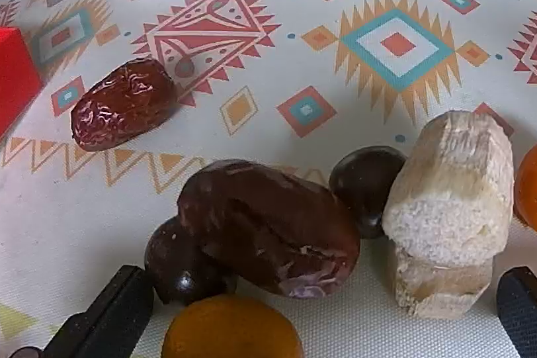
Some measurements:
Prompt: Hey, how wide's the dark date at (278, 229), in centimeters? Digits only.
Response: 2.6

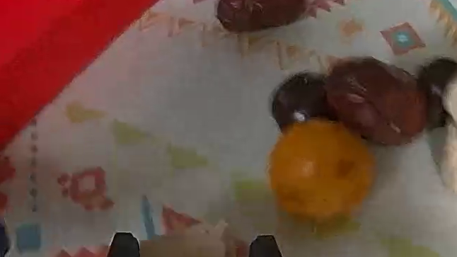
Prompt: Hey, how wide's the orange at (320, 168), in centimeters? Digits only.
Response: 3.3

